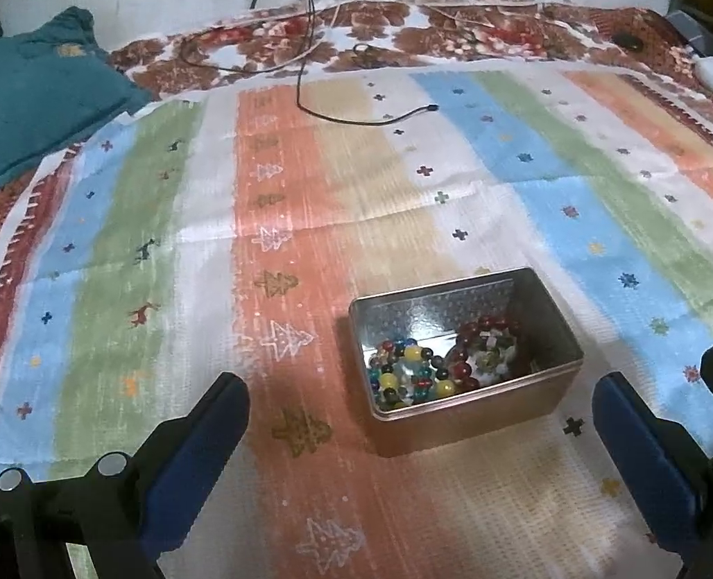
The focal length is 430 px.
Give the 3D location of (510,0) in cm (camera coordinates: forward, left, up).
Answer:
(91.9, -39.9, 79.6)

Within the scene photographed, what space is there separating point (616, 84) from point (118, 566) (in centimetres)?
103.7

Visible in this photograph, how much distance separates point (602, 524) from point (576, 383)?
11.9 centimetres

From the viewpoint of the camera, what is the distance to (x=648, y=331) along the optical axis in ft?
1.05

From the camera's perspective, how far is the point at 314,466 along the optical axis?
0.885 ft

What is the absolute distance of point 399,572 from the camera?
0.705 ft

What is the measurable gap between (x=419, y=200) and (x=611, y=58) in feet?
2.68

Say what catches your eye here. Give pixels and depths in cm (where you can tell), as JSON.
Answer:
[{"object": "black cable", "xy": [357, 123]}, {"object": "open metal tin", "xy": [542, 406], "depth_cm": 27.1}, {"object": "multicoloured bead bracelet", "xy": [406, 368]}, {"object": "dark red bead bracelet", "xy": [486, 351]}, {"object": "striped cloth", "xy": [288, 288], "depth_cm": 38.2}, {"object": "teal pillow", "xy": [32, 108]}]

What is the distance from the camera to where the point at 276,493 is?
25.5cm

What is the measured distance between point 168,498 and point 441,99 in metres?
0.69

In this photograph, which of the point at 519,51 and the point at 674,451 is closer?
the point at 674,451

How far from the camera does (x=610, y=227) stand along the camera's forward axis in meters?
0.42

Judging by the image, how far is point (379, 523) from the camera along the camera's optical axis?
0.24m

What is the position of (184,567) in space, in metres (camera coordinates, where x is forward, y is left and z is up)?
(0.216, 0.117, -0.178)

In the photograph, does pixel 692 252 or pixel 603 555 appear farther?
pixel 692 252

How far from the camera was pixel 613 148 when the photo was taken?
53.9 centimetres

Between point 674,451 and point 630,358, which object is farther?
point 630,358

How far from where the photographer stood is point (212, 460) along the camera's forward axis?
0.314ft
